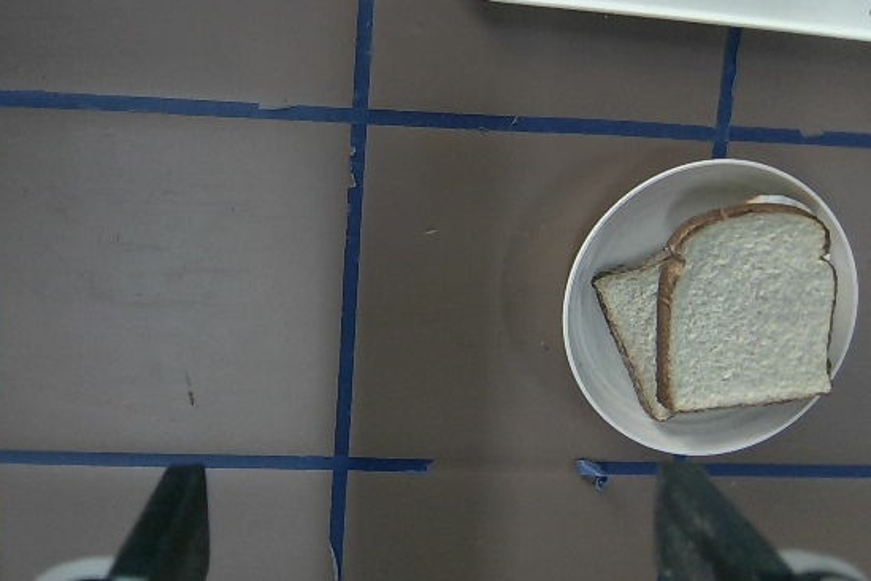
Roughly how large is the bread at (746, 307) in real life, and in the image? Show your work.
Real size ≈ 13.0 cm
Opposite edges: (746, 203), (746, 404)
Size in the image = 404 − 203 = 201 px
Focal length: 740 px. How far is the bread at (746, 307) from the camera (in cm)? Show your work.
Distance from the camera = focal length × real size ÷ size in the image = 740 × 13.0 ÷ 201 = 47.9 cm
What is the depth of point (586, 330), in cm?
49.0
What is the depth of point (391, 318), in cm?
49.7
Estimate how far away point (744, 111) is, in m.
0.482
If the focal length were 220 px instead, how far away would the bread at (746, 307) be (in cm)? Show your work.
Distance from the camera = focal length × real size ÷ size in the image = 220 × 13.0 ÷ 201 = 14.2 cm
